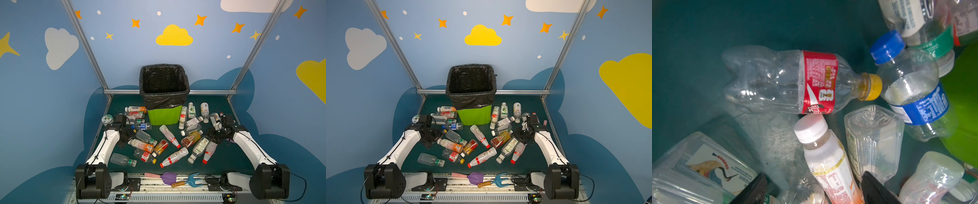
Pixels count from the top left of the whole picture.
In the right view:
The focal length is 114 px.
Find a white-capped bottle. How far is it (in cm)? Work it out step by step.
Location: (828, 164)
Opposite edges: (809, 169), (846, 154)
Span in pixels = √((846 − 809)² + (169 − 154)²) = 40 px
Real span ≈ 4.8 cm
Distance from the camera = focal length × real span / span in pixels = 114 × 4.8 / 40 = 13.7 cm
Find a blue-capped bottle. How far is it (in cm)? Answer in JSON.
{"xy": [913, 92], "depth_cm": 12.8}
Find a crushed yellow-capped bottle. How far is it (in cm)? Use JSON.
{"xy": [793, 81], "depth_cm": 9.8}
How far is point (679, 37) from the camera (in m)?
0.119
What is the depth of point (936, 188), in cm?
19.6
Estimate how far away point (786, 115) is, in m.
0.164
